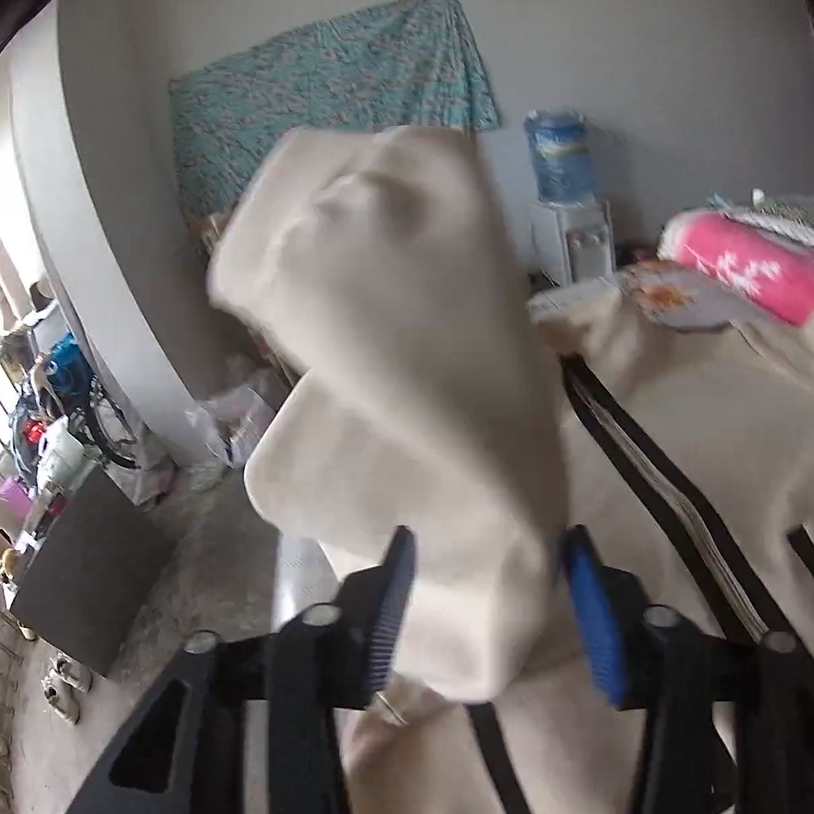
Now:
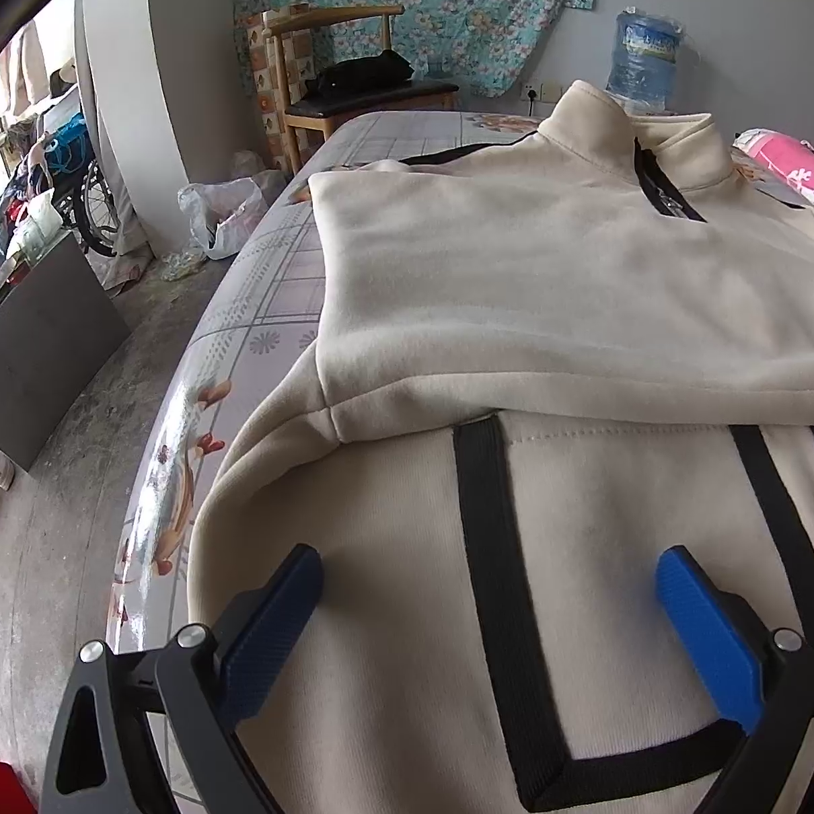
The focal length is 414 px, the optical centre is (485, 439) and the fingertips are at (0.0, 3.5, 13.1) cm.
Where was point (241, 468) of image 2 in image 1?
[354, 759]
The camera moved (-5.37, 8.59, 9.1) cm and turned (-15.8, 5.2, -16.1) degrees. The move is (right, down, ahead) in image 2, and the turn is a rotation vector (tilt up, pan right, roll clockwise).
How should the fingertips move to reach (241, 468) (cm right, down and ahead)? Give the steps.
Same point in image 1: (354, 759)
Lens distortion: too large to triangulate
Estimated depth ≈ 10.8 cm
Right of the camera ≈ -7.3 cm
Down from the camera ≈ 0.9 cm
Offset = (right, down, depth) − fingertips = (-7.3, 0.9, 10.8) − (0.0, 3.5, 13.1) = (-7.3, -2.6, -2.3) cm
Between the fingers? no
